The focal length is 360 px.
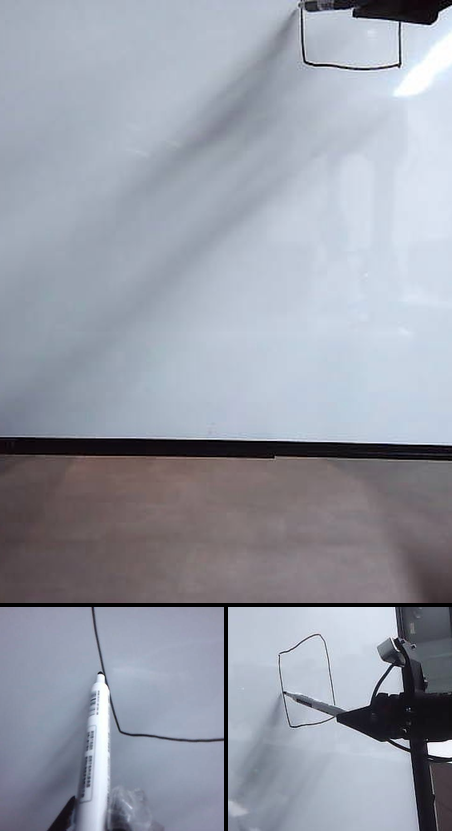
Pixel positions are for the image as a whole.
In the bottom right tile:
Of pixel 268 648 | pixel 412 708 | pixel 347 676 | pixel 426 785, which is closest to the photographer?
pixel 412 708

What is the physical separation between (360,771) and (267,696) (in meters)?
0.242

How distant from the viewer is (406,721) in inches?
17.19

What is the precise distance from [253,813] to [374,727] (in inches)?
8.74

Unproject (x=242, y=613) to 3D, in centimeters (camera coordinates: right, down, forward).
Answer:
(-13.3, -14.4, 48.3)

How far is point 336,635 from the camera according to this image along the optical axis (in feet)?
1.997

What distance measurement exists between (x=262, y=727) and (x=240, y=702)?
0.052m

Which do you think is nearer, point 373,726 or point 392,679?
point 373,726

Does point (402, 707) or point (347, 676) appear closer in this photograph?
point (402, 707)

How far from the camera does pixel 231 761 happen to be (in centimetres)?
48.8

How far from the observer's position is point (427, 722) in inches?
16.93

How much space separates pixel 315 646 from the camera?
58.0cm

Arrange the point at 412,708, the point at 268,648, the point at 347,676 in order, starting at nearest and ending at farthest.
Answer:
the point at 412,708 → the point at 268,648 → the point at 347,676

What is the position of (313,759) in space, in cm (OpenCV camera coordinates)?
(-4.4, 6.6, 59.4)

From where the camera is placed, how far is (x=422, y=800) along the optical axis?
0.790 m

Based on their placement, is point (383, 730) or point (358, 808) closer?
point (383, 730)

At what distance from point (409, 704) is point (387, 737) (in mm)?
45

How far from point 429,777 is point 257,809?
1.320 feet

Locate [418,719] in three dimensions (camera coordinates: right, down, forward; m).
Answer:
(0.091, 0.000, 0.434)

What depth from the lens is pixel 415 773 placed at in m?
0.778

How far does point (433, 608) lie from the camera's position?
3771 mm

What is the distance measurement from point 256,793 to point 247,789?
1.8 cm

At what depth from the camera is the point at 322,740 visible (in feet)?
1.987
